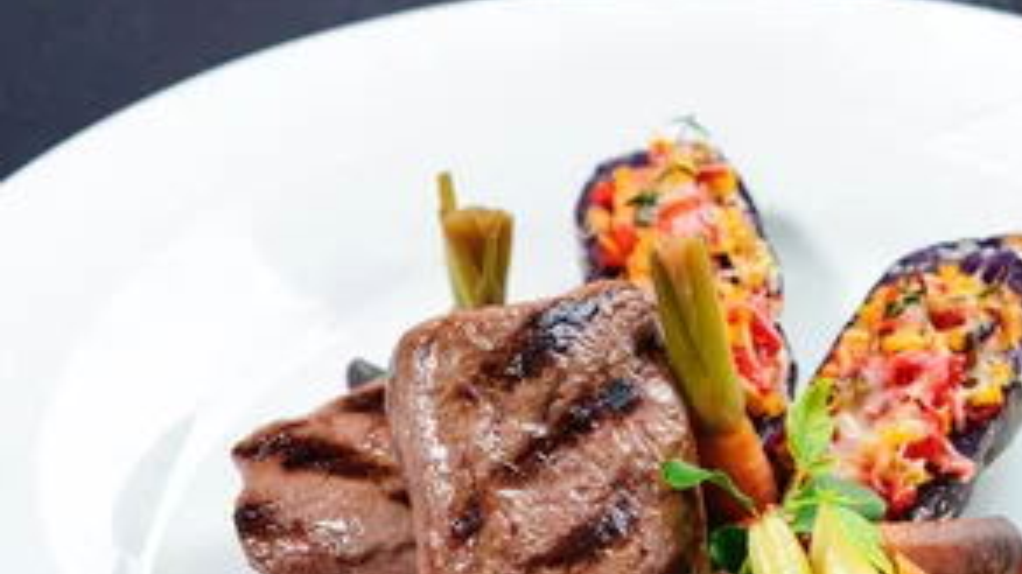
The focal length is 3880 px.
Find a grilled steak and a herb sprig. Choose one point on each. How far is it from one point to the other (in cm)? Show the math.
Grilled steak: at (544, 537), depth ≈ 69.4 cm
Herb sprig: at (799, 491), depth ≈ 71.6 cm
Offset across the image ≈ 4.7 cm
Depth offset = 71.6 - 69.4 = 2.2 cm
Total distance = sqrt(offset across the image^2 + depth offset^2) = sqrt(4.7^2 + 2.2^2) = 5.2 cm
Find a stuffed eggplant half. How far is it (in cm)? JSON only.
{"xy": [729, 236], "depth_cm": 78.0}
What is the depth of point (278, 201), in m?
0.81
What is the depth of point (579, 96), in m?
0.84
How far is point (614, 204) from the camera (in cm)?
79.1
